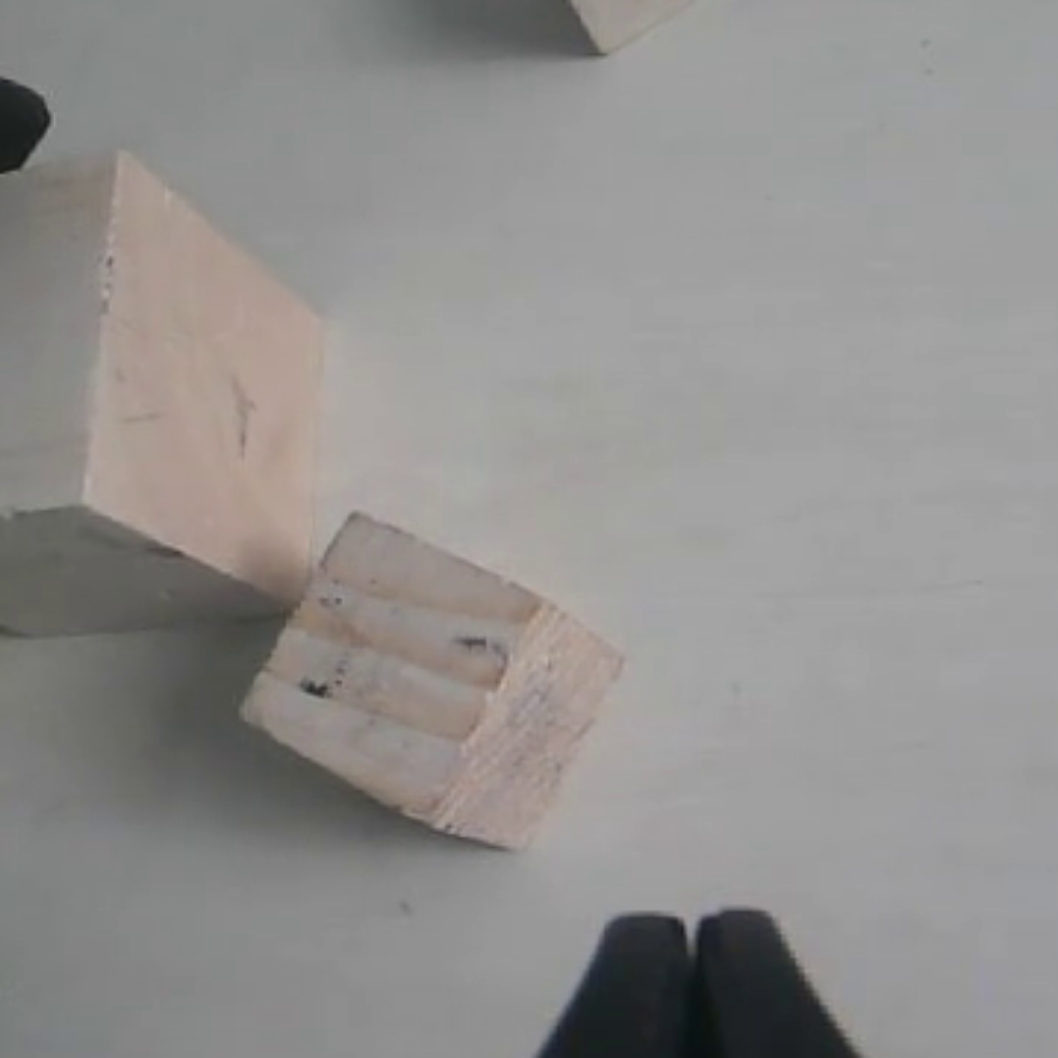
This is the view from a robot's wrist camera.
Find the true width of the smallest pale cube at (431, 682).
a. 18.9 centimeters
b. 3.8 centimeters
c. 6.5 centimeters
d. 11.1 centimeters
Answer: c
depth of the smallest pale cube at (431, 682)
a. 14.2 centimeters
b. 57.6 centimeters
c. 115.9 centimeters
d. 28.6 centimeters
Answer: d
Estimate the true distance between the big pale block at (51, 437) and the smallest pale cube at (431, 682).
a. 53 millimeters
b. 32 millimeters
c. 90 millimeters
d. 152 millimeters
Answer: c
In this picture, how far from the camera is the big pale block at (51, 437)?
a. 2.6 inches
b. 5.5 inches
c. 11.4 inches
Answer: c
